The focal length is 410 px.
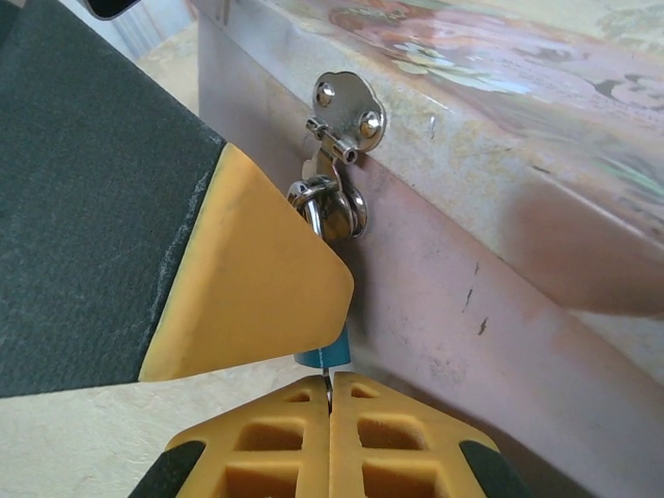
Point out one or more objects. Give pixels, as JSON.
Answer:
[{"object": "pink illustrated tin", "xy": [540, 259]}, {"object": "key", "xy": [329, 376]}]

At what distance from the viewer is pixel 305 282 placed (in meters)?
0.073

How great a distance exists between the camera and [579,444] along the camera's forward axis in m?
0.062

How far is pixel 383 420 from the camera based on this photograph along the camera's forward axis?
0.073m

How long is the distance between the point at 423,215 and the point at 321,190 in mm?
24

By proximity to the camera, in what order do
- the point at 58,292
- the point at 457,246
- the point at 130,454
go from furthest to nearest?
the point at 130,454
the point at 457,246
the point at 58,292

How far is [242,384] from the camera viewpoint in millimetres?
220

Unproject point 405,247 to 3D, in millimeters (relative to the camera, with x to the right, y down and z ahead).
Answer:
(16, 0, 85)

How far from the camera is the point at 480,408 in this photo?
0.248 ft

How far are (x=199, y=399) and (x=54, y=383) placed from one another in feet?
0.610

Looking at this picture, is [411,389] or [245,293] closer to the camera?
[245,293]

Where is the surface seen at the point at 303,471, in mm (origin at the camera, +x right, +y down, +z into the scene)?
(-4, 32, 57)

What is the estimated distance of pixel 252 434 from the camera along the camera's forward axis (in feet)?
0.237

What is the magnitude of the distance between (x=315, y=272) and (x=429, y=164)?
0.092 ft

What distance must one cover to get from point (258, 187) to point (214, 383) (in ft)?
0.627

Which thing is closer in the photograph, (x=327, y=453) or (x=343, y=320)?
(x=327, y=453)

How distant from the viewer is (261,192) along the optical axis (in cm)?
6.2

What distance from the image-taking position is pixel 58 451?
22.5cm
